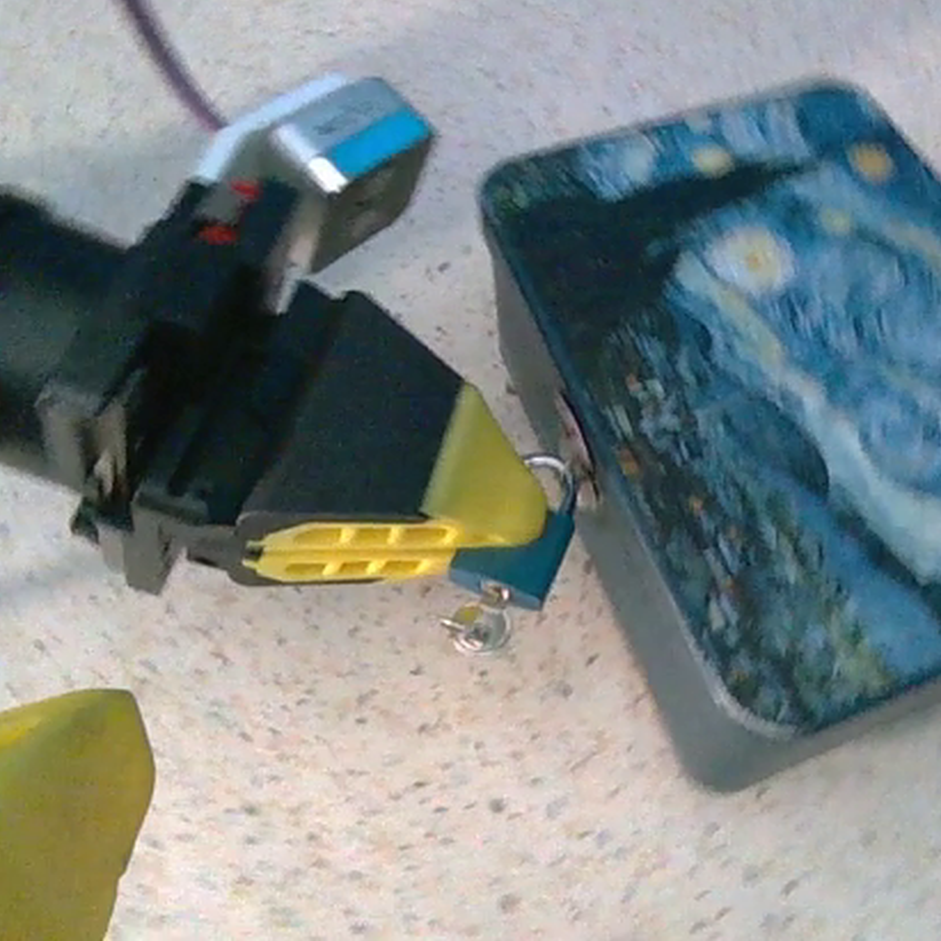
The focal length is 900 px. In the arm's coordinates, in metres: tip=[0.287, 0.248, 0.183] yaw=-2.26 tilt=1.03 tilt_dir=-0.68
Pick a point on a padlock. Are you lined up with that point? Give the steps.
Padlock: pixel (520, 573)
Going straight down, the gripper lands at: (609, 880)
Gap right in the image: about -0.019 m
Gap up in the image: about 0.062 m
Image right, in the arm's axes = (cos(yaw), sin(yaw)) = (cos(-2.26), sin(-2.26)) = (-0.636, -0.772)
Image up, in the arm's axes = (-sin(yaw), cos(yaw)) = (0.772, -0.636)
Move = gap right * image right + gap up * image up = -0.019 * (-0.636, -0.772) + 0.062 * (0.772, -0.636) = (0.060, -0.025) m
New position = tip + move = (0.287, 0.248) + (0.060, -0.025) = (0.347, 0.223) m
Distance to move = sqrt(0.060^2 + (-0.025)^2) = 0.065 m
Lined up (within 0.02 m)? 0.065 >= 0.02, so no
